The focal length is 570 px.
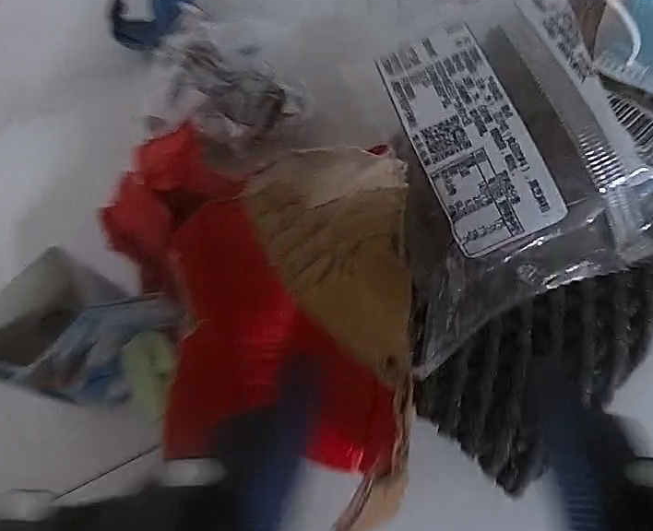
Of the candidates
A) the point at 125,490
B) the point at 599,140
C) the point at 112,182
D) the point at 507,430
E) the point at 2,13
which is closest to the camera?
the point at 599,140

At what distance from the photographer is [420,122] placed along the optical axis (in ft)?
0.43

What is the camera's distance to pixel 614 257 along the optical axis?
0.393 feet

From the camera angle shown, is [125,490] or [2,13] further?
[2,13]

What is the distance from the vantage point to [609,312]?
5.26 inches

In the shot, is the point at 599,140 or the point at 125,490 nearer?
the point at 599,140

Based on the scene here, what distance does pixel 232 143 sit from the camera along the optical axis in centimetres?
18.6

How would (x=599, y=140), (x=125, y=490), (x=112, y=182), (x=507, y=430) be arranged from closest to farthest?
(x=599, y=140) < (x=507, y=430) < (x=125, y=490) < (x=112, y=182)

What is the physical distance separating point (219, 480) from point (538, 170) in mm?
91

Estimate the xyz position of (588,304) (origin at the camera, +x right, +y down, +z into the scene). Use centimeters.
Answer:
(6.7, 1.1, 13.6)

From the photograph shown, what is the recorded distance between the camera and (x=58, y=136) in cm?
27.5

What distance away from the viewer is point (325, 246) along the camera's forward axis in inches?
4.61

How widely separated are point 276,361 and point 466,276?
0.155ft

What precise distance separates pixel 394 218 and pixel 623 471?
0.07m

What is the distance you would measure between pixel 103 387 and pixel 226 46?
0.401ft

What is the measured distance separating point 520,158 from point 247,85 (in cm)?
10.2

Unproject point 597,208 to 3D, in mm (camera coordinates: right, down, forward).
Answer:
(59, -12, 115)

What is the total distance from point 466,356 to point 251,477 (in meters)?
0.08

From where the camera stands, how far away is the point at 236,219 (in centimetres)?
13.0

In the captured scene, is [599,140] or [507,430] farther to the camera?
[507,430]

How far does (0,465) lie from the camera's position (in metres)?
0.22

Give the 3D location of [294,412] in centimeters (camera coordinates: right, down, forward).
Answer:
(-0.6, 2.6, 9.8)

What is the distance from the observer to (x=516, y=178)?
0.12 meters
